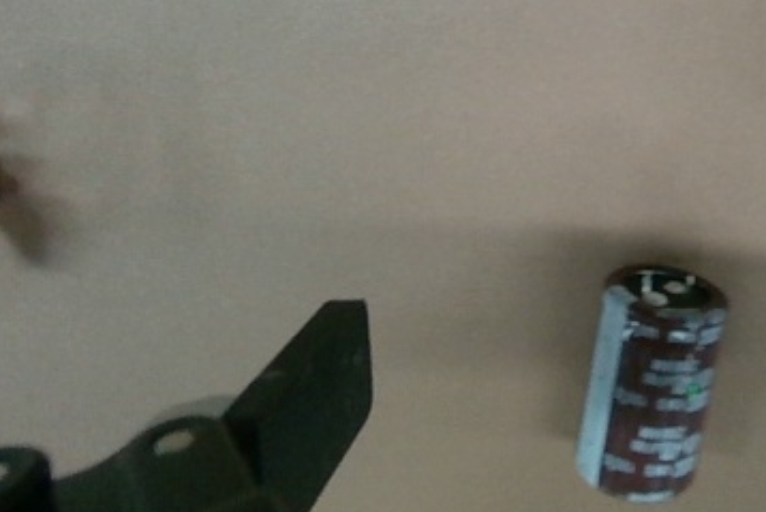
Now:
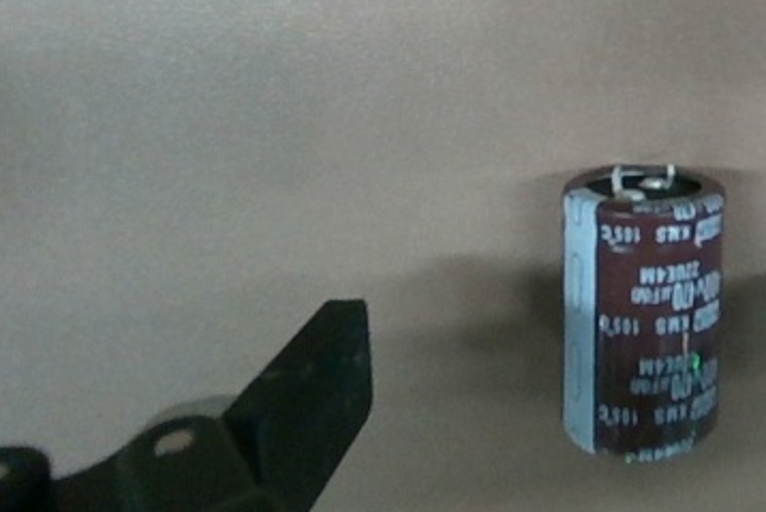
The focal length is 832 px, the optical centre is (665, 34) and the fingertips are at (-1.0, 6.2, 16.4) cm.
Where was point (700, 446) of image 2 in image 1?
[679, 492]
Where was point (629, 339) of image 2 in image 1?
[636, 409]
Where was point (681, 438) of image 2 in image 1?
[664, 488]
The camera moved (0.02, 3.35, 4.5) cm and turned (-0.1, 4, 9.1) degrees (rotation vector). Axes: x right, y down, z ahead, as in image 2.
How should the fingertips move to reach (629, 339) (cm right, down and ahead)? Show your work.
In image 1: (636, 409)
Lens distortion: small
With the camera's turn undone = (636, 409) rotated by (0.1, -4, -9.1) degrees = (638, 413)
Shift in y = 413 - 339 = 74 px
Pixels from centre = 413 - 34 = 379 px
Depth = (focal length · move down - pixels from centre · move ahead) / shift = (832 · 3.35 - 379 · 4.5) / 74 = (2787.2 - 1705.5) / 74 = 1081.7 / 74 = 14.6 cm
Right of the camera = (x - centre x) · depth / focal length = (629 - 665) · 14.6 / 832 = -0.6 cm
Down from the camera = (y - centre y) · depth / focal length = (339 - 34) · 14.6 / 832 = 5.4 cm
Offset = (right, down, depth) - fingertips = (-0.6, 5.4, 14.6) - (-1.0, 6.2, 16.4) = (0.4, -0.8, -1.8) cm
Between the fingers? maybe
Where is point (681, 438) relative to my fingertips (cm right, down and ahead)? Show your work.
In image 1: (664, 488)
Lens distortion: too large to triangulate
Depth by eye ≈ 14.6 cm
Right of the camera = (x - centre x) · depth / focal length = (681 - 665) · 14.6 / 832 = 0.3 cm
Down from the camera = (y - centre y) · depth / focal length = (438 - 34) · 14.6 / 832 = 7.1 cm
Offset = (right, down, depth) - fingertips = (0.3, 7.1, 14.6) - (-1.0, 6.2, 16.4) = (1.3, 0.9, -1.8) cm
Between the fingers? yes
